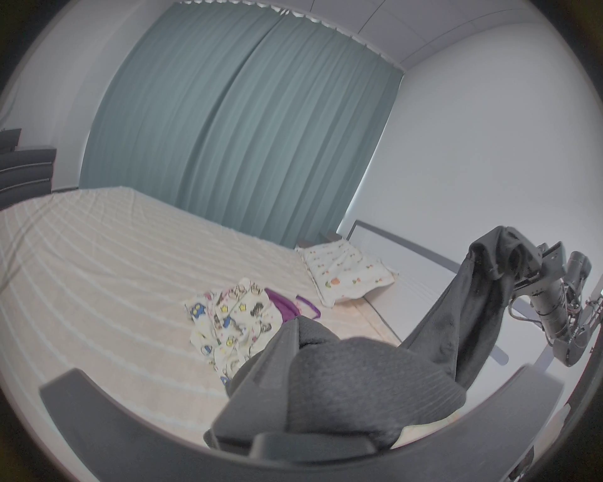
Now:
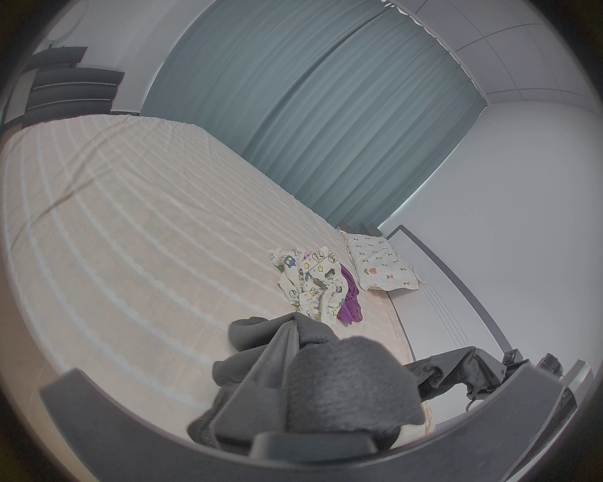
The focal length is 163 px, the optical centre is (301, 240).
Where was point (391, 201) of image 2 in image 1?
[341, 201]
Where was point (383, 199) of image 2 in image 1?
[331, 201]
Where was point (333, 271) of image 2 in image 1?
[260, 305]
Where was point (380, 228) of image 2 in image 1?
[338, 231]
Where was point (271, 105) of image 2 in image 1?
[192, 145]
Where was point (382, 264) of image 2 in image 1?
[345, 270]
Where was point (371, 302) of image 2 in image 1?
[343, 318]
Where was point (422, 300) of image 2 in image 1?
[403, 292]
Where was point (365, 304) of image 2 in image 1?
[334, 325]
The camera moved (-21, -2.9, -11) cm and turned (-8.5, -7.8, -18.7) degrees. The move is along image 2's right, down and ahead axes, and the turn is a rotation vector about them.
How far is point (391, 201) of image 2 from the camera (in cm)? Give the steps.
Match in image 1: (341, 201)
Lens distortion: too large to triangulate
Estimated depth ≈ 162.9 cm
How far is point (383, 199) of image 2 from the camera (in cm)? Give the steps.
Match in image 1: (331, 201)
Lens distortion: too large to triangulate
Estimated depth ≈ 162.4 cm
